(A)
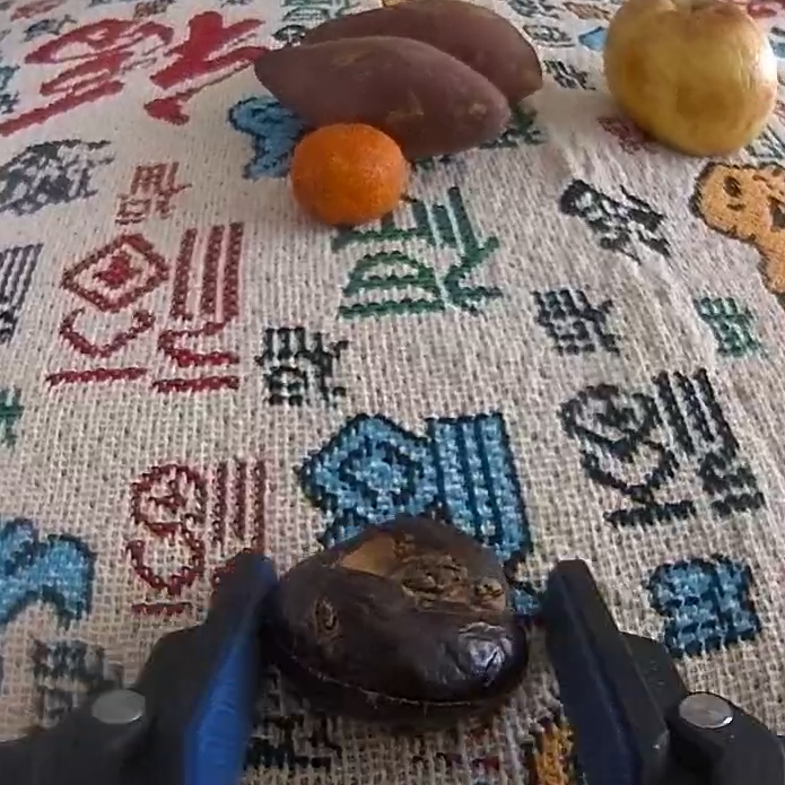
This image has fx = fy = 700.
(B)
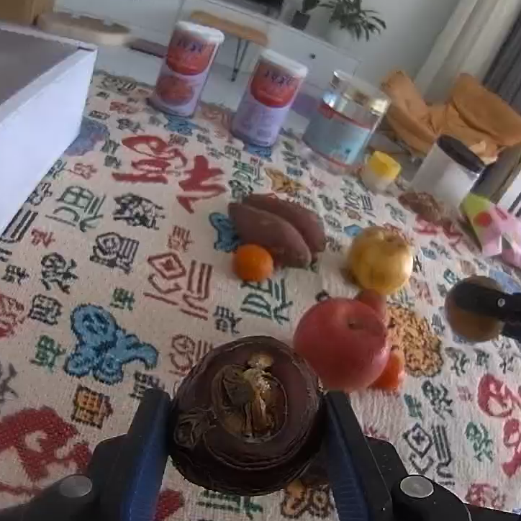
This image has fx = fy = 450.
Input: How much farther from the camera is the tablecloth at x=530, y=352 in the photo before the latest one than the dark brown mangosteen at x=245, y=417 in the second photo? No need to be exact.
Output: 0.06 m
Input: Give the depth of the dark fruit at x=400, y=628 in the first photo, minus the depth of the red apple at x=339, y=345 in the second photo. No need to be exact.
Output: -0.18 m
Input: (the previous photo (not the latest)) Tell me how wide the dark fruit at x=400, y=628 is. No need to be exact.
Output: 0.04 m
